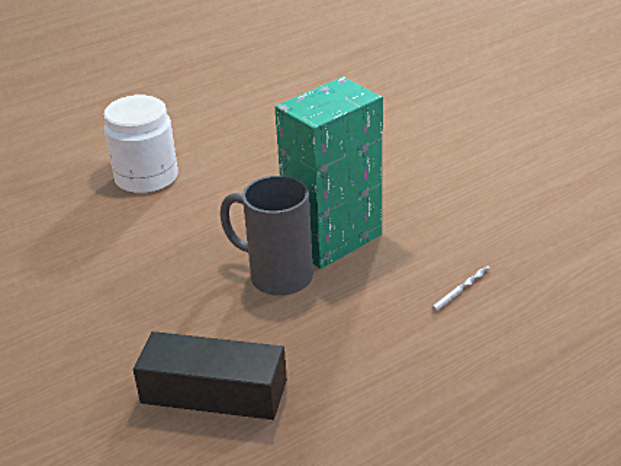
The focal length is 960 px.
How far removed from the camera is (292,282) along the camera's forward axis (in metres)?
1.004

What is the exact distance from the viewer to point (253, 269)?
1.010 m

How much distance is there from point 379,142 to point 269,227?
0.154m

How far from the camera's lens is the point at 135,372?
0.868 m

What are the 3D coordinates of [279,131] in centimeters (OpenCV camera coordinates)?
(-3.2, -10.4, 99.1)

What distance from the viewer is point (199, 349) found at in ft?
2.898

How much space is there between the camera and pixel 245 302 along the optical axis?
100.5 cm

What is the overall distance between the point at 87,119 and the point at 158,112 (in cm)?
22.9

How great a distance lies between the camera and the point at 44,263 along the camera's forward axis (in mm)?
1073

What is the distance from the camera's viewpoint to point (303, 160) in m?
0.977

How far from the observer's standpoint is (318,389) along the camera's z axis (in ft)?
2.948

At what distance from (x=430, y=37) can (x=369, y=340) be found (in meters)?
0.695

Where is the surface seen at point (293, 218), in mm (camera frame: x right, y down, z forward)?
(-17, -14, 959)

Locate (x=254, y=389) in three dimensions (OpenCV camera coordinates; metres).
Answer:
(-0.050, 0.139, 0.850)

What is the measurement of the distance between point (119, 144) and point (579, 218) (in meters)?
0.541

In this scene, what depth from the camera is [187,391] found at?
869 mm
